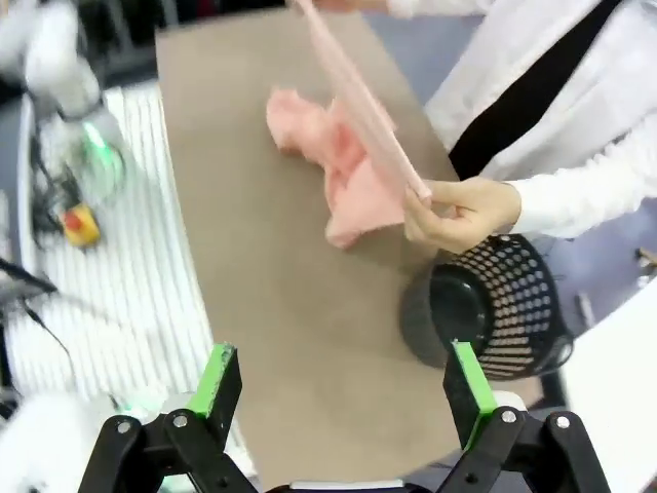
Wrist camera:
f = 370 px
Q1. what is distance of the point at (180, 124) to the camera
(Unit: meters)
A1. Somewhere near 0.738 m.

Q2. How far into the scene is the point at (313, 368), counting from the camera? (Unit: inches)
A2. The depth is 24.6 in.

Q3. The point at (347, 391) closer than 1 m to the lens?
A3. yes

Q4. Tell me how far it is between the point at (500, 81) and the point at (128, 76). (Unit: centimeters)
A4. They're about 207.0 cm apart.

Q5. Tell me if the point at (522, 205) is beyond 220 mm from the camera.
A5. yes

